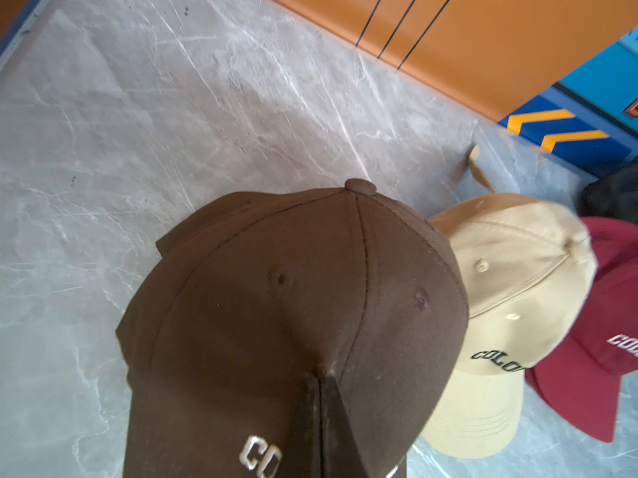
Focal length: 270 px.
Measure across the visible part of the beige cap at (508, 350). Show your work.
True span ≈ 25.4 cm
Edge pixels: (505, 445), (515, 194)
Span in pixels = sqrt((515 - 505)^2 + (445 - 194)^2) = 251 px
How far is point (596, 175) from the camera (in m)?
0.54
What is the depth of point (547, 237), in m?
0.22
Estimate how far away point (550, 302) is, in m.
0.21
